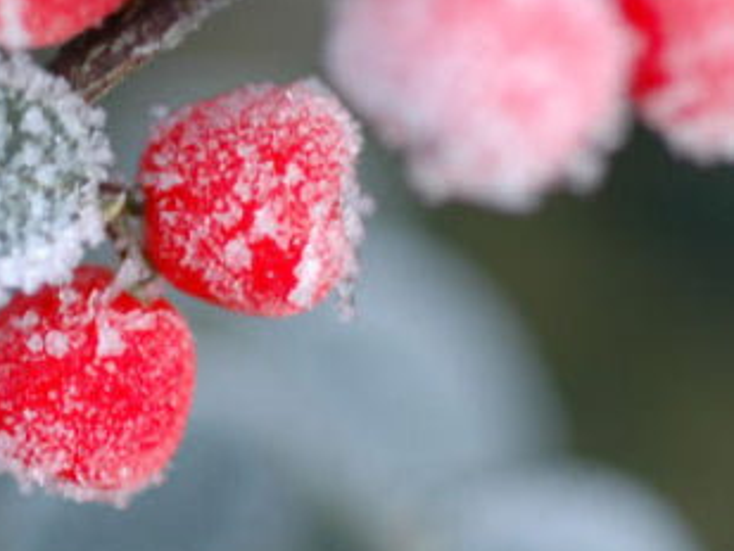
what depth is the berry cluster at 207,243 at
Give it in meters. Roughly is fine.
0.07
